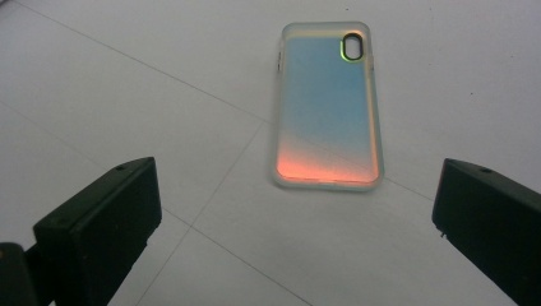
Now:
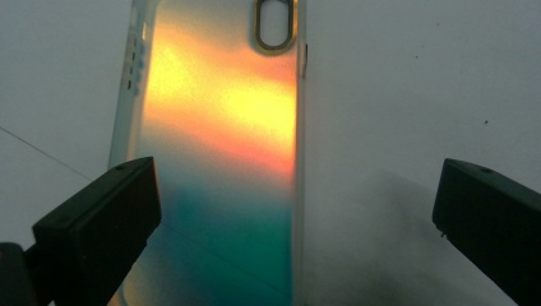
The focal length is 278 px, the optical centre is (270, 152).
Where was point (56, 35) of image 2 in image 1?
[237, 51]
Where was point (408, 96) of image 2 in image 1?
[428, 81]
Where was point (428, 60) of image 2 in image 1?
[436, 65]
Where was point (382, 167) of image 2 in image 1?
[417, 113]
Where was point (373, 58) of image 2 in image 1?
[407, 64]
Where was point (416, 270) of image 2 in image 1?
[441, 161]
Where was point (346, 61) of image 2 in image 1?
[392, 65]
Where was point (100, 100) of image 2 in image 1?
[262, 80]
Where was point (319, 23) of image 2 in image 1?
[376, 48]
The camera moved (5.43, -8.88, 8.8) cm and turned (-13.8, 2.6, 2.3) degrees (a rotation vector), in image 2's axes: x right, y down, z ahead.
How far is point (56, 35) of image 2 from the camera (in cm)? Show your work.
Same point in image 1: (237, 51)
Lens distortion: small
Without the rotation = (237, 51) rotated by (13.8, -2.6, -2.3) degrees = (213, -33)
Parallax in x = 213 − 56 = 157 px
Pixels from centre = 213 − 270 = -57 px
Depth = (focal length × move right − pixels from centre × move ahead) ÷ parallax = (278 × 5.43 − (-57) × 8.8) ÷ 157 = (1509.54 − (-501.6)) ÷ 157 = 2011.14 ÷ 157 = 12.8 cm
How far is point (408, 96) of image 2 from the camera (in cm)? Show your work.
Same point in image 1: (428, 81)
Lens distortion: small
Without the rotation = (428, 81) rotated by (13.8, -2.6, -2.3) degrees = (422, 0)
Parallax in y = 0 − 96 = -96 px
Pixels from centre = 0 − 152 = -152 px
Depth = (focal length × move down − pixels from centre × move ahead) ÷ parallax = (278 × (-8.88) − (-152) × 8.8) ÷ (-96) = (-2468.64 − (-1337.6)) ÷ (-96) = -1131.04 ÷ (-96) = 11.8 cm
